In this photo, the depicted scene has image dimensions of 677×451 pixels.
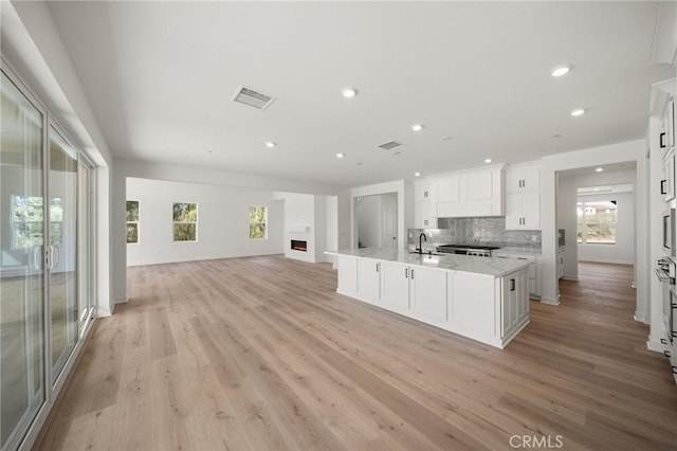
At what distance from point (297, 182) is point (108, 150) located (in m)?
4.04

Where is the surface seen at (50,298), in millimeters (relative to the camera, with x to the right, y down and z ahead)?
(-2273, 571, 2039)

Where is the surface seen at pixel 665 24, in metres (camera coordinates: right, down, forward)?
(1.96, -1.20, 1.55)

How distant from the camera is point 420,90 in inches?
92.4

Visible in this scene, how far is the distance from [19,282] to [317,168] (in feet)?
15.1

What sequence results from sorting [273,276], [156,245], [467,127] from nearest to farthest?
1. [467,127]
2. [273,276]
3. [156,245]

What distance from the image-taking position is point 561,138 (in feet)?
11.8

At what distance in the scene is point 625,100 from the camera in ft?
8.27

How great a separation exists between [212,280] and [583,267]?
10299 mm

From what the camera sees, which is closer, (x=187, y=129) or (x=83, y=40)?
(x=83, y=40)

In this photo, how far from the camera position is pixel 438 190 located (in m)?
6.15

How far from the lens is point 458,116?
293 cm

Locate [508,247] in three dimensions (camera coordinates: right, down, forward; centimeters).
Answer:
(364, 46, 554)

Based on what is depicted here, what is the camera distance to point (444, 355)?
2625 millimetres

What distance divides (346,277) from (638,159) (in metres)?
4.64

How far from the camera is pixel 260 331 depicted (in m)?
3.24

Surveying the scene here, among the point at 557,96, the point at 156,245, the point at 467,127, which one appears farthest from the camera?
the point at 156,245

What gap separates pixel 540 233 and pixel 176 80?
20.9 feet

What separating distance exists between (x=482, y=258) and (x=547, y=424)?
7.38ft

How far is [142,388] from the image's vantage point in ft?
6.99

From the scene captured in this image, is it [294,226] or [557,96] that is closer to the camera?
[557,96]

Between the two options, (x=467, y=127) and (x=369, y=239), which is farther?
(x=369, y=239)

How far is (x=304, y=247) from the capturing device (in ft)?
32.0
